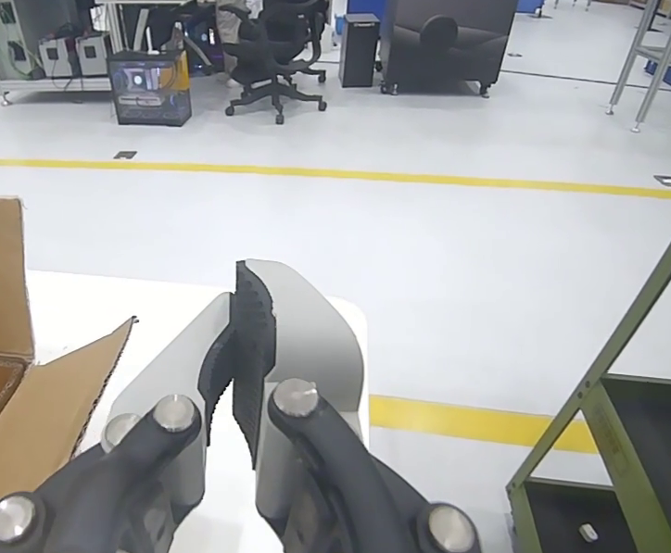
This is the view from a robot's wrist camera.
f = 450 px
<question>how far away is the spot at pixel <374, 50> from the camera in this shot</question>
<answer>132.7 in, roughly.</answer>
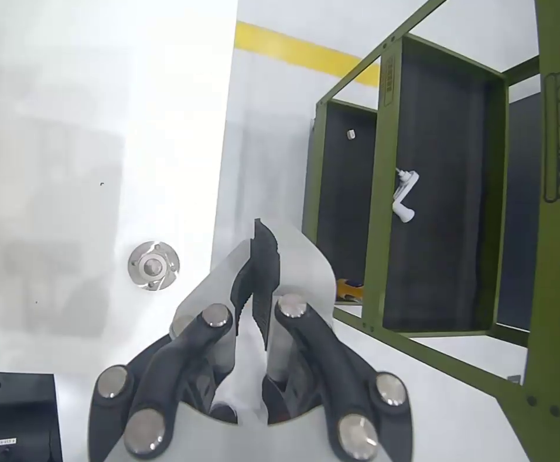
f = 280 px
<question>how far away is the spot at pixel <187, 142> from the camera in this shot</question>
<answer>12.7 in, roughly.</answer>
